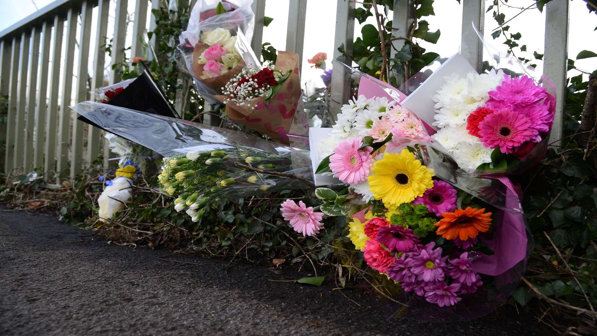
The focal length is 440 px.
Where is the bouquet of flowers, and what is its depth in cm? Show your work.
Position in the image: (492, 119)
Edge pixels: (433, 122), (554, 114)
Span in the image = sqrt((554 - 433)^2 + (122 - 114)^2) = 121 px
Physical span ≈ 18.4 cm
Distance = focal length * physical span / span in the image = 440 * 18.4 / 121 = 66.9 cm
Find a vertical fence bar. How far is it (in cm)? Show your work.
Position in the image: (67, 96)
Edge pixels: (58, 183), (71, 7)
Span in the image = sqrt((71 - 58)^2 + (183 - 7)^2) = 176 px
Physical span ≈ 89.2 cm
Distance = focal length * physical span / span in the image = 440 * 89.2 / 176 = 223.0 cm
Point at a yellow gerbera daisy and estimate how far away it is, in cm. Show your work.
Position in the image: (399, 179)
Edge pixels: (369, 184), (432, 173)
Span in the image = sqrt((432 - 369)^2 + (184 - 173)^2) = 64 px
Physical span ≈ 9.7 cm
Distance = focal length * physical span / span in the image = 440 * 9.7 / 64 = 66.7 cm
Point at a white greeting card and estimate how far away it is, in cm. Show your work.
Position in the image: (432, 86)
Edge pixels: (414, 112), (462, 56)
Span in the image = sqrt((462 - 414)^2 + (112 - 56)^2) = 74 px
Physical span ≈ 12.7 cm
Distance = focal length * physical span / span in the image = 440 * 12.7 / 74 = 75.5 cm
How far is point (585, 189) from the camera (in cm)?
75.1
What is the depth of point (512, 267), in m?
0.638
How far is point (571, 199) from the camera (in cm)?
75.1
